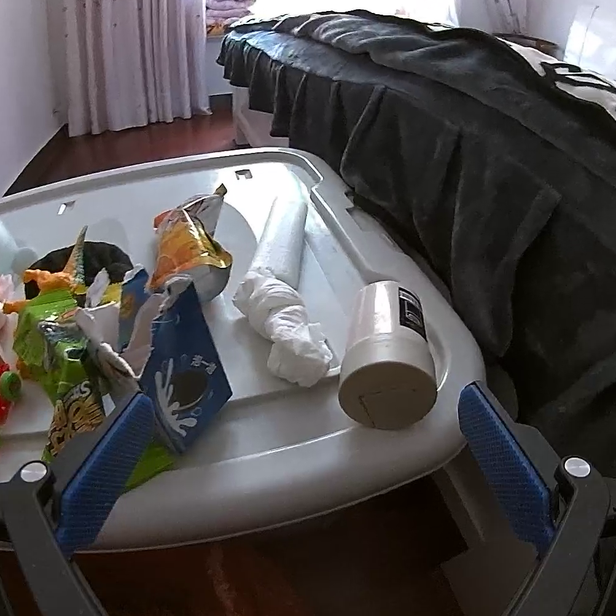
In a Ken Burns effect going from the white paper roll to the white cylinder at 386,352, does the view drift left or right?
right

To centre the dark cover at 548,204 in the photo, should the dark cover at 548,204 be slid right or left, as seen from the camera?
left

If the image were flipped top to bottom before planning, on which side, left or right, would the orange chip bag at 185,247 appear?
left

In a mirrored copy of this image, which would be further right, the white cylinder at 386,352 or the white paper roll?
the white paper roll

